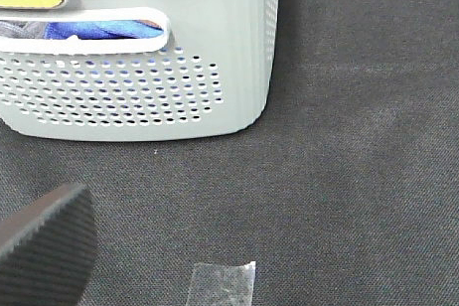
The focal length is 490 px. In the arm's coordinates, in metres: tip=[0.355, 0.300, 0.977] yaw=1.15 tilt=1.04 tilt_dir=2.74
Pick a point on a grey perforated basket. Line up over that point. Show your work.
Grey perforated basket: at (172, 60)
Going straight down, the gripper lands: below the picture
Gap right in the picture: about -0.079 m
Gap up in the picture: about 0.169 m
Picture right, in the arm's axes = (cos(yaw), sin(yaw)) = (cos(1.15), sin(1.15)) = (0.408, 0.913)
Picture up, in the arm's axes = (-sin(yaw), cos(yaw)) = (-0.913, 0.408)
Move = gap right * picture right + gap up * picture up = -0.079 * (0.408, 0.913) + 0.169 * (-0.913, 0.408) = (-0.187, -0.003) m
Target = tip + move = (0.355, 0.300) + (-0.187, -0.003) = (0.168, 0.297) m
Length of the move = sqrt((-0.187)^2 + (-0.003)^2) = 0.187 m
Lined up to begin with (within 0.02 m)? 0.187 >= 0.02, so no
